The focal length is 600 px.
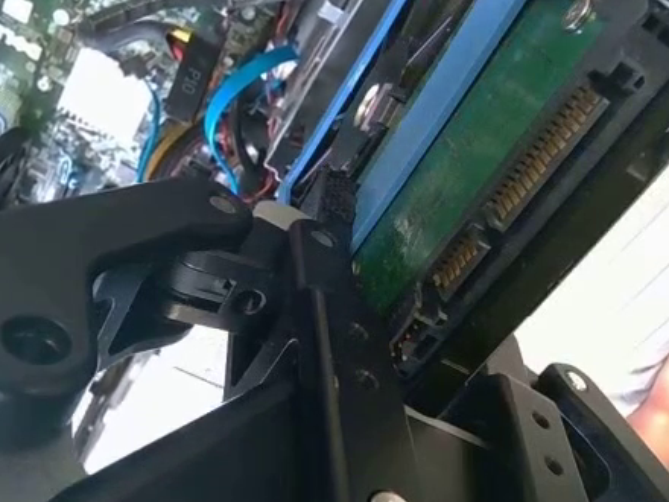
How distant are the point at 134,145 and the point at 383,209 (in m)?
0.280

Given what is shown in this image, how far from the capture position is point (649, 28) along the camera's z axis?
0.081 m

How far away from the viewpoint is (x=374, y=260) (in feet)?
0.409

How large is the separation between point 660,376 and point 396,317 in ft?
2.098

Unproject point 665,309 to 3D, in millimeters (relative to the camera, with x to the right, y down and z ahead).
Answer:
(259, 46, 462)

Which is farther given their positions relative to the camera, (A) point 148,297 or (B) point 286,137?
(B) point 286,137

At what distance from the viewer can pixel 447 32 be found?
141 mm

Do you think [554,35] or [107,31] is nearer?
[554,35]

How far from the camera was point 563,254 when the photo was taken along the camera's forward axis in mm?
95

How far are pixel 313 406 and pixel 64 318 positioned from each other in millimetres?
32

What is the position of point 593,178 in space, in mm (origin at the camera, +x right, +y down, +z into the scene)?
(39, -11, 88)

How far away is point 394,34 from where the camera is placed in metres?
0.171

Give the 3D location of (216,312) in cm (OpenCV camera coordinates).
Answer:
(-2.1, 1.1, 10.8)

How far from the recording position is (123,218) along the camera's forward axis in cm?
9.2

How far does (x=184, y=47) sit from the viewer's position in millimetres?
152

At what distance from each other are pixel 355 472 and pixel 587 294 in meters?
0.430

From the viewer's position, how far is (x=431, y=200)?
0.115 metres

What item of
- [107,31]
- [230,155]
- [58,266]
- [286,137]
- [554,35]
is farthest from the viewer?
[230,155]

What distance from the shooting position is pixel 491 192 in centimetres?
9.9

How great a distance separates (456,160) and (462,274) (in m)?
0.023

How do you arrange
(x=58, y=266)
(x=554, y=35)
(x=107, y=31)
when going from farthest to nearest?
(x=107, y=31)
(x=554, y=35)
(x=58, y=266)

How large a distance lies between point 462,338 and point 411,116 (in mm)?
56

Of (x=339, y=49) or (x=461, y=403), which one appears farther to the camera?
(x=339, y=49)
